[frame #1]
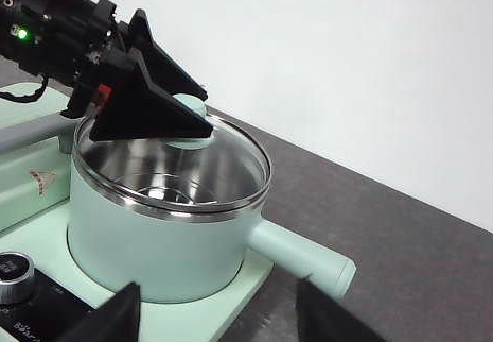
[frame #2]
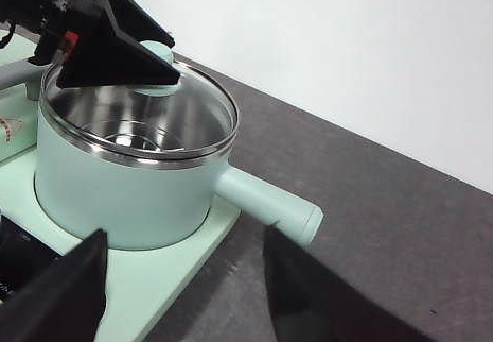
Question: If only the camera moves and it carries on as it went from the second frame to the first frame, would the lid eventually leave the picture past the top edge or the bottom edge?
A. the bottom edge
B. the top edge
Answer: A.

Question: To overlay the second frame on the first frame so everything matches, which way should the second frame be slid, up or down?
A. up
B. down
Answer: B.

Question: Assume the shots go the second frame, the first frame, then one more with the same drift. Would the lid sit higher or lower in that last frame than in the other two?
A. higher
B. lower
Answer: B.

